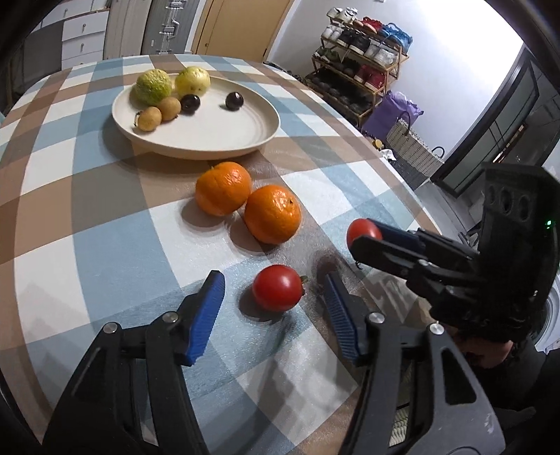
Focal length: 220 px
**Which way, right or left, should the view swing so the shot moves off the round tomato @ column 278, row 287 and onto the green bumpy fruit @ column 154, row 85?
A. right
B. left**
B. left

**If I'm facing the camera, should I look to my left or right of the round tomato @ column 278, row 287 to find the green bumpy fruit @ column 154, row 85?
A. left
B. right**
B. right

